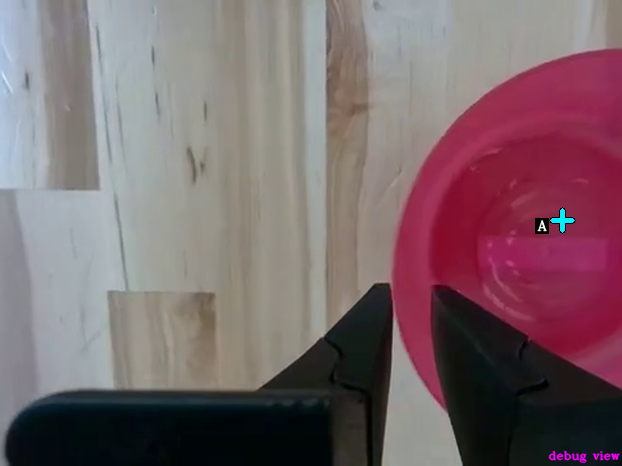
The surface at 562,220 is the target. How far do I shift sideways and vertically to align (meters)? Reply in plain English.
0.063 metres right and 0.007 metres up, then it's aligned.
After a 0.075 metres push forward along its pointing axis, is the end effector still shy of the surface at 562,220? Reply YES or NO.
NO
